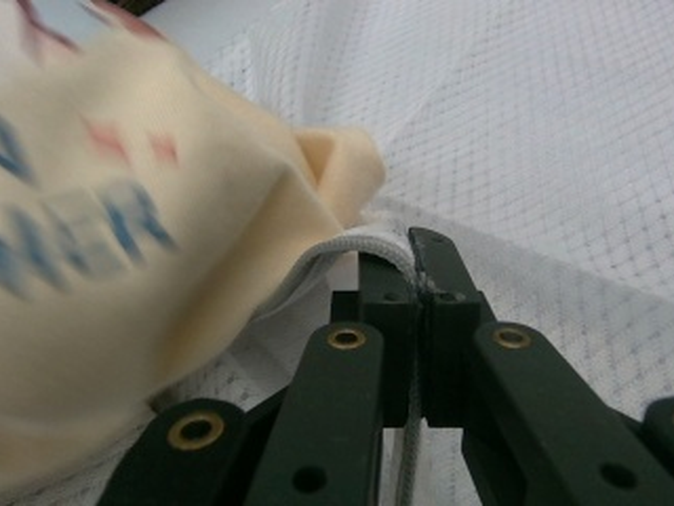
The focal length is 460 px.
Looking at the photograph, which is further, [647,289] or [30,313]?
[647,289]

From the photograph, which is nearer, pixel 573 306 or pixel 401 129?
pixel 573 306

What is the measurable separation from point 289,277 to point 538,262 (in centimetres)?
8.3

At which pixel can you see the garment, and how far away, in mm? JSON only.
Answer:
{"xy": [89, 262], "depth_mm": 103}

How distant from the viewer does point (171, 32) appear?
0.971ft

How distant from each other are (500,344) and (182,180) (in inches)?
3.10

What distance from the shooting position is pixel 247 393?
0.139m

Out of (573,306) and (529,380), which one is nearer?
(529,380)

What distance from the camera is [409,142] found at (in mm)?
188

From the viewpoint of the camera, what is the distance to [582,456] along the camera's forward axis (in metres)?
0.047

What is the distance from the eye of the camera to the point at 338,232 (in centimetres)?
11.2

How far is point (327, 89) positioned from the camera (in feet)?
0.728

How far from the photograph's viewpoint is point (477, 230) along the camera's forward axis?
0.510ft

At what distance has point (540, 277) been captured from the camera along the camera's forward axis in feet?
0.458

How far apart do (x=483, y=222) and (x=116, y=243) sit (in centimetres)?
11.2

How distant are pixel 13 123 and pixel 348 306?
7.9 cm

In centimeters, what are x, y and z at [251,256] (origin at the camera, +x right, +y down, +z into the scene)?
(-1.9, 0.1, 10.4)

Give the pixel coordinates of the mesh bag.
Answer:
[613, 159]

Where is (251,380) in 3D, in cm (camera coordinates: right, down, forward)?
(-2.6, 3.9, 14.3)
